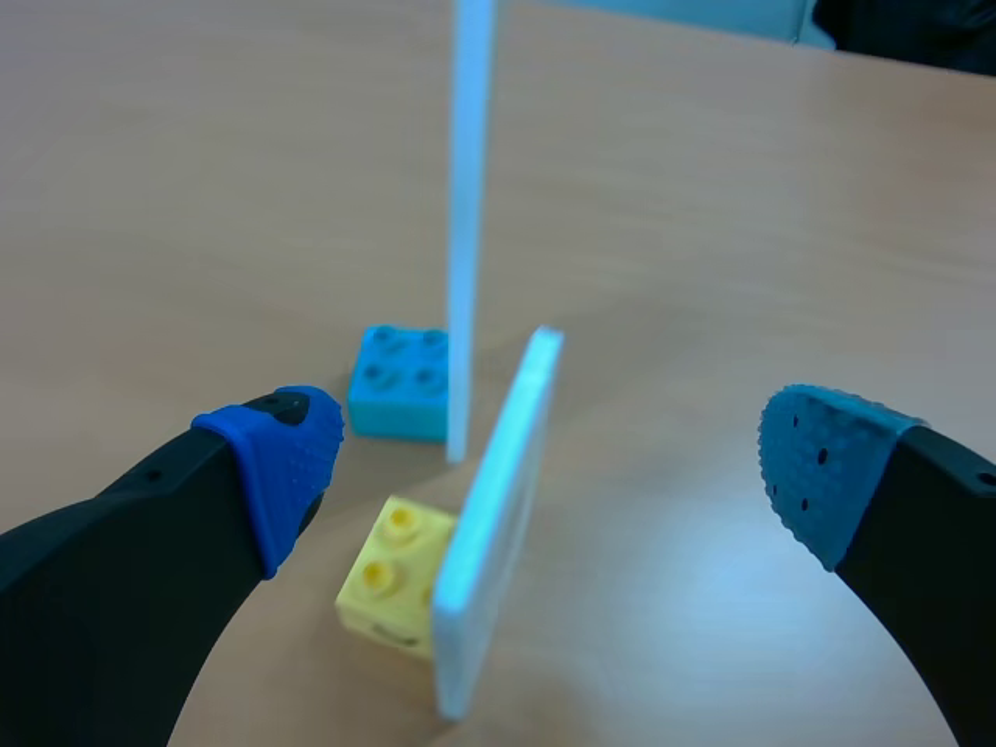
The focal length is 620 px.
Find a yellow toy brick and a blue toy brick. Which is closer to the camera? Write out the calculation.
Yellow toy brick: at (388, 592), depth ≈ 14.6 cm
Blue toy brick: at (397, 382), depth ≈ 17.6 cm
Depths: 14.6 < 17.6
Answer: yellow toy brick
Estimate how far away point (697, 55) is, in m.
0.406
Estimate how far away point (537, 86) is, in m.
0.352
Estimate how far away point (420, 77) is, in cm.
34.5
